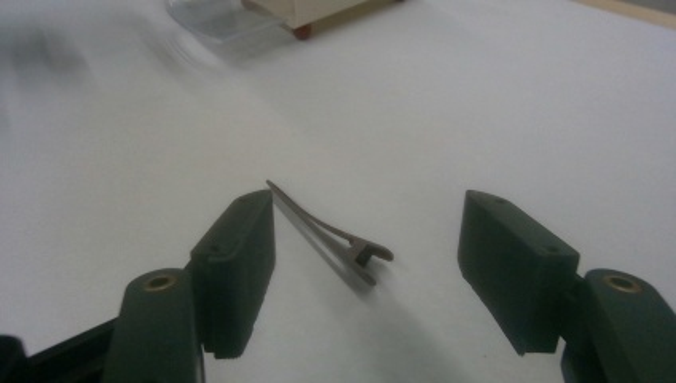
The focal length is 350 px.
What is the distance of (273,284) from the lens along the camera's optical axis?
151 millimetres

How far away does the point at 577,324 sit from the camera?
2.58 inches

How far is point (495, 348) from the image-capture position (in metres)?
0.131

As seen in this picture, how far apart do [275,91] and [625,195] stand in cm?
22.0

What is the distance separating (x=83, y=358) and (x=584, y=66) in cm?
32.6

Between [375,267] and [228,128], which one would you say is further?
[228,128]

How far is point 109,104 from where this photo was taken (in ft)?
0.820

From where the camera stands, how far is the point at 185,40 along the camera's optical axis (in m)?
0.314

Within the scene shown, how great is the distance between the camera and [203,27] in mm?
329

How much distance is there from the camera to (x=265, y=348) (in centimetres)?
13.4

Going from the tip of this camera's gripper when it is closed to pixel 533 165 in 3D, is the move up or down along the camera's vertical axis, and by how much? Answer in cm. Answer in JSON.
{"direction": "up", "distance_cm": 2.1}

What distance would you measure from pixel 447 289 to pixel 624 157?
139mm

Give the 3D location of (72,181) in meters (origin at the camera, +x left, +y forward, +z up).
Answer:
(0.153, 0.199, 0.006)

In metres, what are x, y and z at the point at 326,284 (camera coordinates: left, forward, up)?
(0.005, 0.150, -0.041)

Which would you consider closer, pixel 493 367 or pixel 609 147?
pixel 493 367

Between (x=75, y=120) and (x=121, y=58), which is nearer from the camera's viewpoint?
(x=75, y=120)

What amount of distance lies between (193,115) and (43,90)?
135mm

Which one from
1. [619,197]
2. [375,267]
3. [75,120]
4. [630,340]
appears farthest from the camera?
[75,120]

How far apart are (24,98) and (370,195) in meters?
0.276

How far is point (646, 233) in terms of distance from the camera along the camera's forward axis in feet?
0.528

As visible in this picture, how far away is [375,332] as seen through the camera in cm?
13.6

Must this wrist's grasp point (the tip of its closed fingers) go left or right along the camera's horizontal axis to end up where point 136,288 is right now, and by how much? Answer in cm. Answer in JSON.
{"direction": "left", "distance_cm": 4.7}

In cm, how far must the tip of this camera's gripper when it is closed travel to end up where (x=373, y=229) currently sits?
5.8

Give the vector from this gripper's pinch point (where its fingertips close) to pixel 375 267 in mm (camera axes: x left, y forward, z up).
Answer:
(-8, 43, -27)

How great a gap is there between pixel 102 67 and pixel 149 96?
0.073 m

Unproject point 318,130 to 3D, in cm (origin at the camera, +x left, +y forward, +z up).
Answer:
(1.2, 22.1, 3.9)

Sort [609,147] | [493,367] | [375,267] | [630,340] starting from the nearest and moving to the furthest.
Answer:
[630,340]
[493,367]
[375,267]
[609,147]
